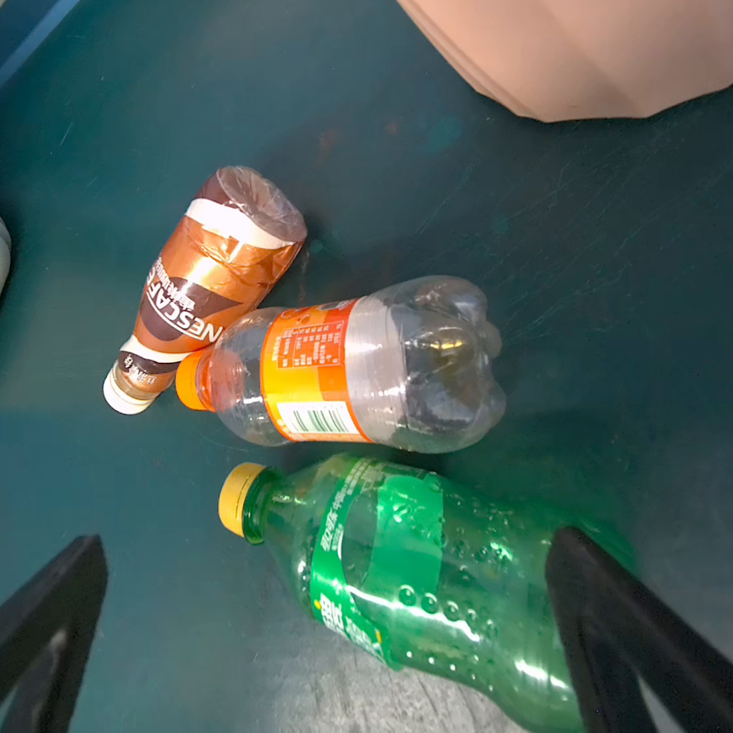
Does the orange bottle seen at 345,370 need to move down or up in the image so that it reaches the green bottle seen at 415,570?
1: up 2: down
2
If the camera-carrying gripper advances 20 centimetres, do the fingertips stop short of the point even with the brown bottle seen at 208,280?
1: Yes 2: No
2
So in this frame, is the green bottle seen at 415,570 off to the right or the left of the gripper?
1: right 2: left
1
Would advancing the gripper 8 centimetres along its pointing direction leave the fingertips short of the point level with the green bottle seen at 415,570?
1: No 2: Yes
1
